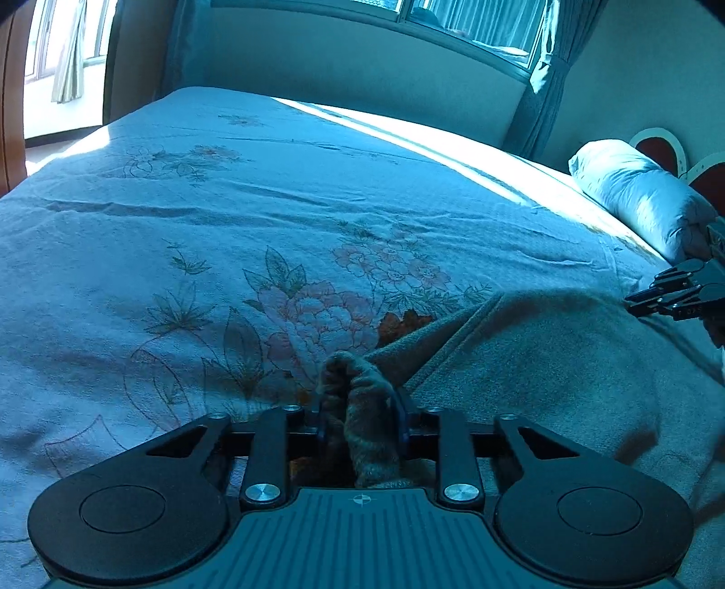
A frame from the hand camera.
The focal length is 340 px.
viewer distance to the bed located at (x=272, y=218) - 9 inches
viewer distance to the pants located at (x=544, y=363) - 7 inches
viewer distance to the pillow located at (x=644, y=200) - 28 inches
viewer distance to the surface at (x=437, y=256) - 10 inches
